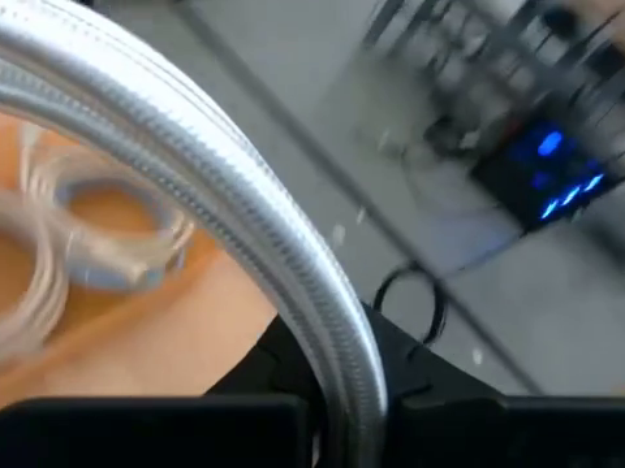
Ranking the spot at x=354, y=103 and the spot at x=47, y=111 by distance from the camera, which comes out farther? The spot at x=354, y=103.
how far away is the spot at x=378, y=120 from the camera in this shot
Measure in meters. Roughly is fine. 2.2 meters or so.
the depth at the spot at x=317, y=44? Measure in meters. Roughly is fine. 2.4 meters, roughly.
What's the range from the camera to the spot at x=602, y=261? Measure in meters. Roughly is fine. About 2.5 meters.
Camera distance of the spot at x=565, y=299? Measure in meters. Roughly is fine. 2.1 meters, roughly.
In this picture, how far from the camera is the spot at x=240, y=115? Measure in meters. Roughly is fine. Its depth is about 1.8 meters.
